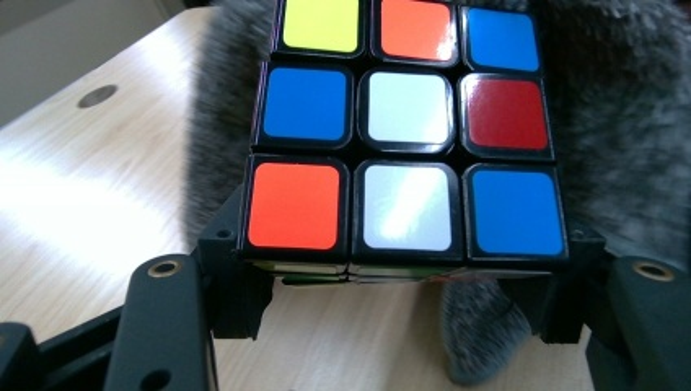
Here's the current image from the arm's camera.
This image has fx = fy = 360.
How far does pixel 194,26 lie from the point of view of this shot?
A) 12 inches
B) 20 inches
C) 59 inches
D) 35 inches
B) 20 inches
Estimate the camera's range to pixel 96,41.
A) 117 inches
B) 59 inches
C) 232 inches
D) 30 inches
B) 59 inches
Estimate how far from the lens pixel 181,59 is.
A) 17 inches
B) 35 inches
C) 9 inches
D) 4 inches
A) 17 inches
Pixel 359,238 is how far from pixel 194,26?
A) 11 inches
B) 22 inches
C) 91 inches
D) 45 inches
B) 22 inches
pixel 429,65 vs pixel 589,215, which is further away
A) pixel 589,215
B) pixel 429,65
A) pixel 589,215
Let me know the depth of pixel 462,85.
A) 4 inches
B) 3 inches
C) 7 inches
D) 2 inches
B) 3 inches
